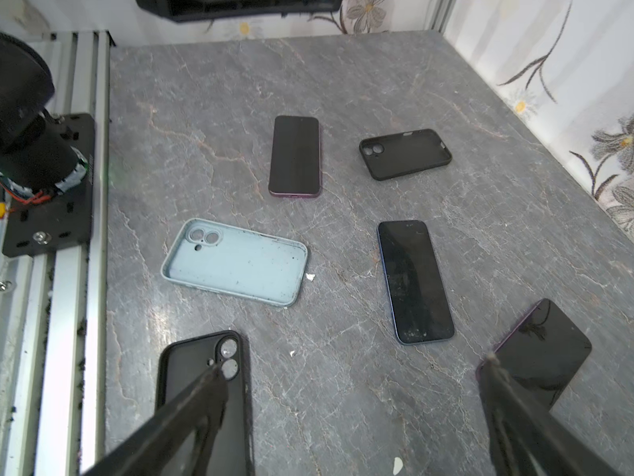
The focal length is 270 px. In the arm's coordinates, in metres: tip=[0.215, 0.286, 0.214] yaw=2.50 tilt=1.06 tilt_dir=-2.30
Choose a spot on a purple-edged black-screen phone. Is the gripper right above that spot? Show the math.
Purple-edged black-screen phone: at (544, 352)
Spot straight below the gripper: (317, 406)
Error right in the image ≈ 0.256 m
Error up in the image ≈ 0.048 m
Image right, in the arm's axes = (cos(yaw), sin(yaw)) = (cos(2.50), sin(2.50)) = (-0.801, 0.598)
Image up, in the arm's axes = (-sin(yaw), cos(yaw)) = (-0.598, -0.801)
Move = error right * image right + error up * image up = 0.256 * (-0.801, 0.598) + 0.048 * (-0.598, -0.801) = (-0.234, 0.115) m
Goal = tip + move = (0.215, 0.286) + (-0.234, 0.115) = (-0.019, 0.401) m
Length of the move = sqrt((-0.234)^2 + 0.115^2) = 0.261 m
Lined up (within 0.02 m)? 0.261 >= 0.02, so no
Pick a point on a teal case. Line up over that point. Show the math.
Teal case: at (222, 258)
Spot straight below the gripper: (317, 406)
Error right in the image ≈ -0.119 m
Error up in the image ≈ 0.138 m
Image right, in the arm's axes = (cos(yaw), sin(yaw)) = (cos(2.50), sin(2.50)) = (-0.801, 0.598)
Image up, in the arm's axes = (-sin(yaw), cos(yaw)) = (-0.598, -0.801)
Move = error right * image right + error up * image up = -0.119 * (-0.801, 0.598) + 0.138 * (-0.598, -0.801) = (0.013, -0.182) m
Goal = tip + move = (0.215, 0.286) + (0.013, -0.182) = (0.228, 0.104) m
Length of the move = sqrt(0.013^2 + (-0.182)^2) = 0.182 m
Lined up to begin with (within 0.02 m)? 0.182 >= 0.02, so no
